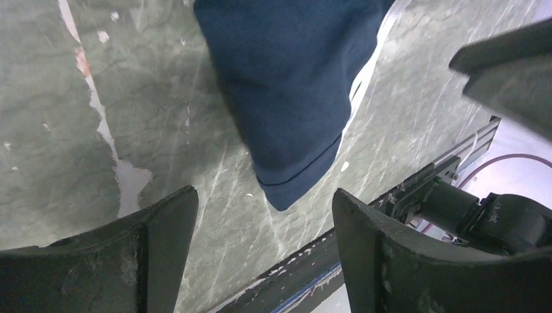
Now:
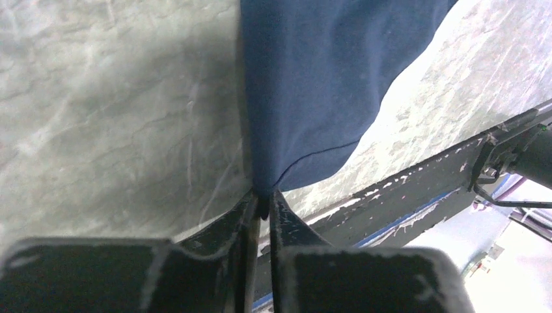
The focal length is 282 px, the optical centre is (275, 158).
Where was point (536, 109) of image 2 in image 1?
[432, 164]
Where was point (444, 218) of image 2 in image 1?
hidden
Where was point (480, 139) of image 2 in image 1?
[381, 200]
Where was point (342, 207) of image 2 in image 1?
[247, 289]
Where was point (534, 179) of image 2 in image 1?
[435, 226]
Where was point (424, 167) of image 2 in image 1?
[327, 237]
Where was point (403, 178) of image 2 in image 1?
[308, 250]
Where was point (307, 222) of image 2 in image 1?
[213, 310]
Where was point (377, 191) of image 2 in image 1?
[282, 268]
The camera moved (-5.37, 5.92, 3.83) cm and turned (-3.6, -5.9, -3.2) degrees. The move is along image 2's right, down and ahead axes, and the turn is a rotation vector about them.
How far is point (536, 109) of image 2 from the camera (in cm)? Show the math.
Match in image 1: (432, 164)
Lens distortion: small
Corrected for the turn = (432, 164) rotated by (3.6, 5.9, 3.2) degrees = (472, 156)
Parallax in x = 472 - 536 = -64 px
Pixels from centre = 472 - 275 = 197 px
Depth = (focal length * move right - pixels from centre * move ahead) / parallax = (282 * (-5.37) - 197 * 3.83) / (-64) = (-1514.34 - 754.51) / (-64) = -2268.85 / (-64) = 35.5 cm
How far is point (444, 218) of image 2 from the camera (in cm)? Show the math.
Match in image 1: hidden, so can't triangulate
Estimated depth: about 35.1 cm
